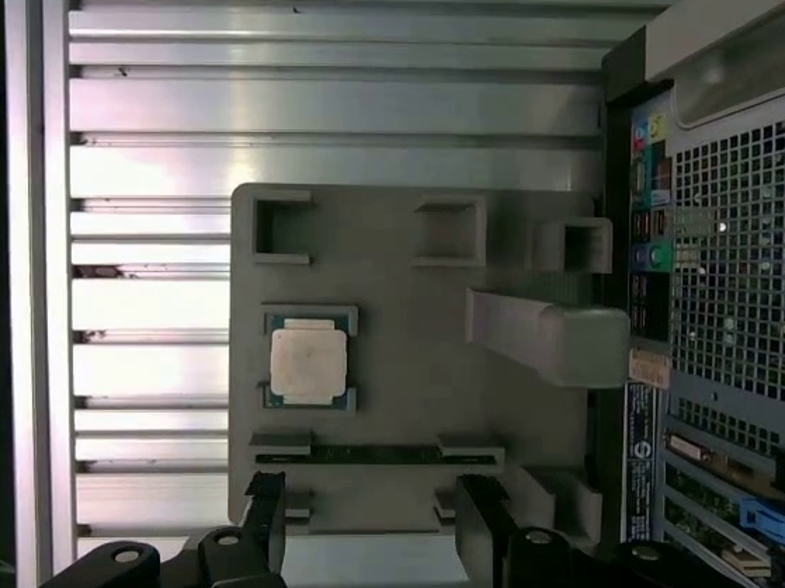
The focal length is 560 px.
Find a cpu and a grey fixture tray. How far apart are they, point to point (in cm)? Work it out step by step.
Cpu: at (309, 362), depth ≈ 31.6 cm
Grey fixture tray: at (412, 317), depth ≈ 33.1 cm
Offset across the image ≈ 6.5 cm
Depth offset = 33.1 − 31.6 = 1.5 cm
Distance = √(offset across the image² + depth offset²) = √(6.5² + 1.5²) = 6.7 cm
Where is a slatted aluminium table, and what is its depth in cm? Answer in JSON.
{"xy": [312, 91], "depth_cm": 33.0}
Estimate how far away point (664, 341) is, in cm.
28.9
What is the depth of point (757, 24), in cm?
21.3
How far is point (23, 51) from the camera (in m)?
0.322
